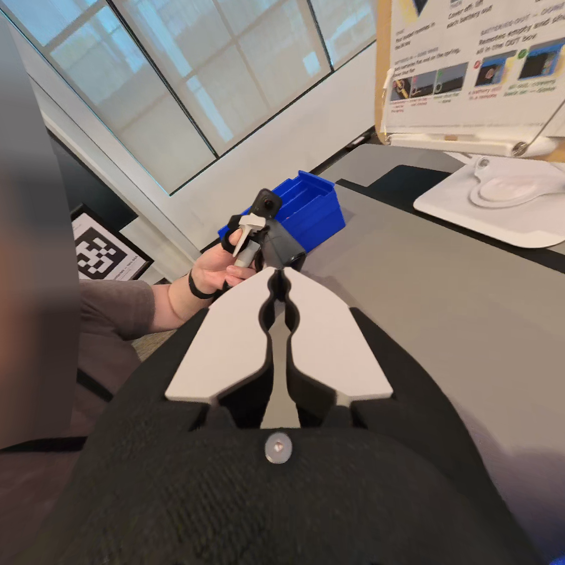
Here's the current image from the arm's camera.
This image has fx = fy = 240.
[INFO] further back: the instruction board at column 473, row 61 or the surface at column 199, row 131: The surface at column 199, row 131.
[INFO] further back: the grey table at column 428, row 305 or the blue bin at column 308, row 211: The blue bin.
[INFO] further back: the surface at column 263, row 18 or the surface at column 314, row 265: The surface at column 263, row 18.
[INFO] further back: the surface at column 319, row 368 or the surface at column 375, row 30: The surface at column 375, row 30.
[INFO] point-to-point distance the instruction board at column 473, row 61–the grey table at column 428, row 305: 0.268 metres.
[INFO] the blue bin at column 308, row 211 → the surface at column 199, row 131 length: 2.669 metres.
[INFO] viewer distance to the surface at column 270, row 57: 2.371 metres.
